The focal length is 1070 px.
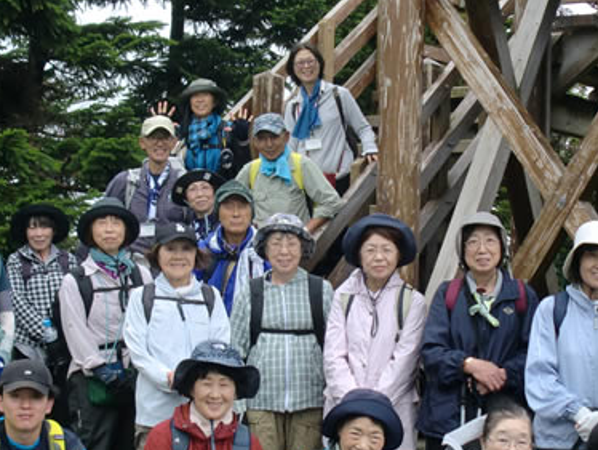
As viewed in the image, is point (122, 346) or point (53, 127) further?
point (53, 127)

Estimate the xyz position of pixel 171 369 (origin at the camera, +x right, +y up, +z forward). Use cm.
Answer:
(-66, -75, 554)

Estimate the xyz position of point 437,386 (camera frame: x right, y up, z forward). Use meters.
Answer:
(0.65, -0.75, 4.96)

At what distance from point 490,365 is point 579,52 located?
16.9 ft

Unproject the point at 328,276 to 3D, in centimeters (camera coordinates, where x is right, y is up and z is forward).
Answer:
(21, -36, 745)

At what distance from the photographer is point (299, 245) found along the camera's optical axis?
5.54 meters

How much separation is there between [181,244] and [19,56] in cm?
890

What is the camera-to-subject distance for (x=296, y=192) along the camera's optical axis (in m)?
6.85

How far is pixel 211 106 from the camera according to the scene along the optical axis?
7.66m

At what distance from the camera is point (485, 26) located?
6555 millimetres

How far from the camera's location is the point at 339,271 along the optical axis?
277 inches

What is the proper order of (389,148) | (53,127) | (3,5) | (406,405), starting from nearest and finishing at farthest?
(406,405), (389,148), (3,5), (53,127)

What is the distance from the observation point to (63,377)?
6.44 meters

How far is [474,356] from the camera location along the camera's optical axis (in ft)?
16.3

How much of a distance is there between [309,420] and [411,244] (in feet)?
3.37

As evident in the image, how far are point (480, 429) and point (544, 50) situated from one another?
4.13m

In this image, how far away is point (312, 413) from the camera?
17.6ft

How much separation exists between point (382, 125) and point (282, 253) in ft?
3.93

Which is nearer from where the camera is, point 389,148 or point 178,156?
point 389,148

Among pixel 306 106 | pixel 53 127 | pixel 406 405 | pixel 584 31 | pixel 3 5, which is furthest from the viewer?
pixel 53 127

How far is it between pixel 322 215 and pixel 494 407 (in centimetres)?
254

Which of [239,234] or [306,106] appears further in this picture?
[306,106]

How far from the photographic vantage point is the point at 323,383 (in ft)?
17.7
